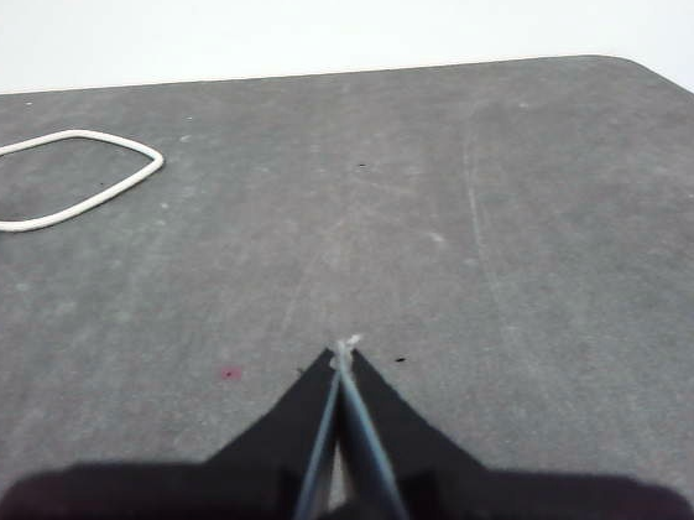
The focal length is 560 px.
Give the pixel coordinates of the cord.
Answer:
(26, 224)

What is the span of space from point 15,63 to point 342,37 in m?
0.41

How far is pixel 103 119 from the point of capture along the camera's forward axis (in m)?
0.61

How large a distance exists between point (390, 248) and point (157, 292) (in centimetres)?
15.4

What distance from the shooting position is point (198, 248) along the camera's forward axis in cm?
39.0

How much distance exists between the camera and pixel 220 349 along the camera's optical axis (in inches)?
12.06

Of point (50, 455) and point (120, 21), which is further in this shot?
point (120, 21)

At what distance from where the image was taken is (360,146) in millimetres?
527

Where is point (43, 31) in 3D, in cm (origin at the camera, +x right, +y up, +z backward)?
(-36.4, 27.5, -67.1)

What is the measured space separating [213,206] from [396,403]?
1.194 feet

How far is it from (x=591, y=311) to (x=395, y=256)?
12.4cm

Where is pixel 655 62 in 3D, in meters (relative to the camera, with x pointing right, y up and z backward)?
(0.406, 0.260, -0.732)

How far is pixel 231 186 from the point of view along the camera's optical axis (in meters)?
0.47

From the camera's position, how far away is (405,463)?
0.265 ft

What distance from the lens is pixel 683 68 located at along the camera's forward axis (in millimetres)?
736

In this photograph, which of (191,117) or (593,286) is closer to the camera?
(593,286)

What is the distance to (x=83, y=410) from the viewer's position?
0.28 metres

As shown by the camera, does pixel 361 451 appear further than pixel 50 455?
No
